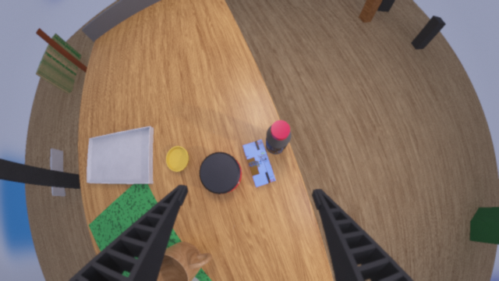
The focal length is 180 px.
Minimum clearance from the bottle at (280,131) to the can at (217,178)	7 cm
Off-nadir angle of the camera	14°
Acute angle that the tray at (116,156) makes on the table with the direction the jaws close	7°
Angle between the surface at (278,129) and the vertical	90°
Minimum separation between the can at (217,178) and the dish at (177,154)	4 cm
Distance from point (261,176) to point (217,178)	9 cm
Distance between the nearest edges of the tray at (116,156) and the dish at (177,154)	5 cm
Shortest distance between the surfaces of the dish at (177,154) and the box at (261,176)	12 cm
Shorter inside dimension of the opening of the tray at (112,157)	14 cm
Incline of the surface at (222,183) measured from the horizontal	0°
